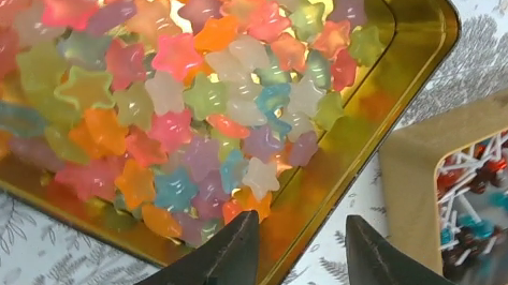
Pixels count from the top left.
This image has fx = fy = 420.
Q: You're trying to reach the gold tin near (415, 17). Move left or right?
A: right
Q: how far do I still have to push forward to be even with the gold tin near (415, 17)
Give it in millimetres. Digits only.
A: 119
